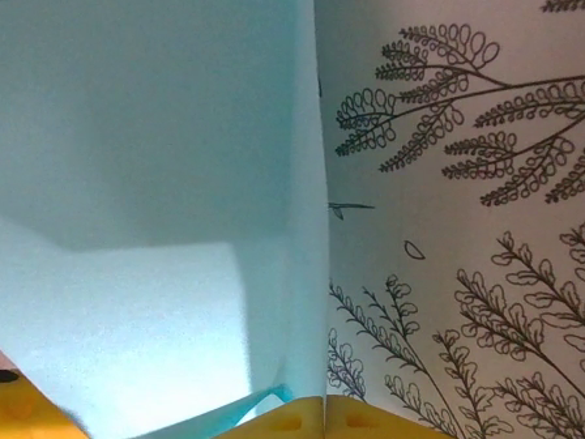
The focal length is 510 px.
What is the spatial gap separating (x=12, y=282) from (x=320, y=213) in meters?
0.059

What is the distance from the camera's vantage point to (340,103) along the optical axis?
88 millimetres

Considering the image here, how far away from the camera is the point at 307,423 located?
0.256ft

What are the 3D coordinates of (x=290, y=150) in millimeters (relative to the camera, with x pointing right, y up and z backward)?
(0, 12, -94)

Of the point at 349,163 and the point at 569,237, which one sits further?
the point at 349,163

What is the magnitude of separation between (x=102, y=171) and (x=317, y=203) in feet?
0.128

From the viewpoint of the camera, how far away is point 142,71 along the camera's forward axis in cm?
8.8

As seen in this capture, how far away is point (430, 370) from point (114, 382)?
0.067 metres

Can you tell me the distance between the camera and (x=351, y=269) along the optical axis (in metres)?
0.097

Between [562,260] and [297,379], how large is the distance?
0.062 meters

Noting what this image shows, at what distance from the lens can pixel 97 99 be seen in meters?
0.089

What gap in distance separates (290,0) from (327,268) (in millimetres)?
49

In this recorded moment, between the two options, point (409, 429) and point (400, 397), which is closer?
point (409, 429)

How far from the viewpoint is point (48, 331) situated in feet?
0.337

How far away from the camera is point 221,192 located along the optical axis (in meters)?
0.096

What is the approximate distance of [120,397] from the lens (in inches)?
4.45

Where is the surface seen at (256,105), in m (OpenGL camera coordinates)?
(-0.006, 0.020, -0.091)

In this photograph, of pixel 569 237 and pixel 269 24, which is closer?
pixel 569 237

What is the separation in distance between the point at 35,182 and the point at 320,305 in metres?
0.057

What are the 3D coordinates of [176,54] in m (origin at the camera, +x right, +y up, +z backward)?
(-0.020, 0.028, -0.088)

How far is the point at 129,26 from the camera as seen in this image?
0.086 meters
